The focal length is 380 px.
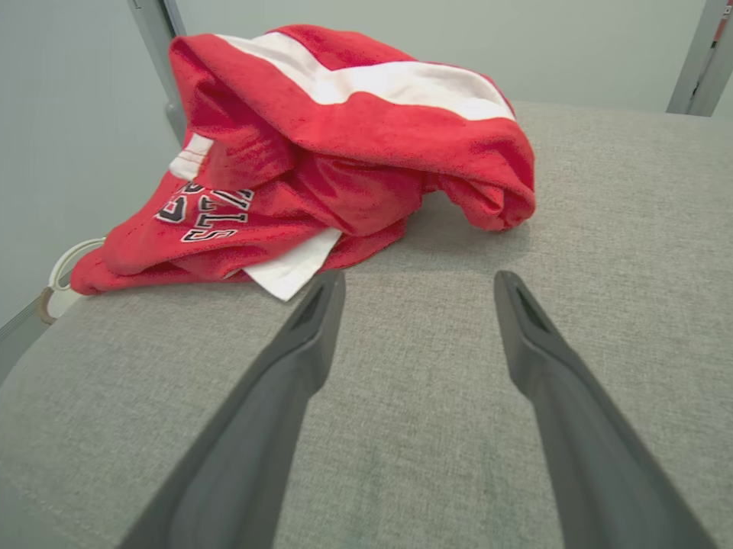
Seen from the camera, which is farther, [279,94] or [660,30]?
[660,30]

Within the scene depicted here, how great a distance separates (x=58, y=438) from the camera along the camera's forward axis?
0.190 meters

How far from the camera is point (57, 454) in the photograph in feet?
0.606

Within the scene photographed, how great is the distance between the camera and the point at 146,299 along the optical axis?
238 millimetres

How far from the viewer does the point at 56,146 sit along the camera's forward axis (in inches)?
26.01

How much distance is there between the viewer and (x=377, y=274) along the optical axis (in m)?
0.219

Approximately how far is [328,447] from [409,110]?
0.162 metres

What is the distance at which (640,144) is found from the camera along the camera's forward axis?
0.938 ft

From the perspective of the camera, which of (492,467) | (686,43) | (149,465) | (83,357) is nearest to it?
(492,467)

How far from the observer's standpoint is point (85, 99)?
0.686 m

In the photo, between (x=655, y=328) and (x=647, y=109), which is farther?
(x=647, y=109)

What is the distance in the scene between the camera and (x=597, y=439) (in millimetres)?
58

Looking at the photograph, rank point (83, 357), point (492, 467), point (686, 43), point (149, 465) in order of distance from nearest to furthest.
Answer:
point (492, 467)
point (149, 465)
point (83, 357)
point (686, 43)

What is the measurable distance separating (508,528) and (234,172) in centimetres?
19.7

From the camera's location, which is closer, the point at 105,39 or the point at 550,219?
the point at 550,219

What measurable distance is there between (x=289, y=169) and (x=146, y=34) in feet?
2.614

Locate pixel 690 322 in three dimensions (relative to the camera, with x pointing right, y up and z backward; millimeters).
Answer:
(162, -24, -167)

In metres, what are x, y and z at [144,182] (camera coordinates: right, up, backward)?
(-0.475, 0.199, -0.837)

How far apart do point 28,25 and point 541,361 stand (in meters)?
0.854

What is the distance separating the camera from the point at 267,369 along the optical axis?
0.075 metres

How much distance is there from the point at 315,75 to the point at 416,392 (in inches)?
6.97

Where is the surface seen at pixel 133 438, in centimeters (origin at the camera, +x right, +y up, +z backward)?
(-10.7, -7.6, -18.1)

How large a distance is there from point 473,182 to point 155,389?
0.188 metres
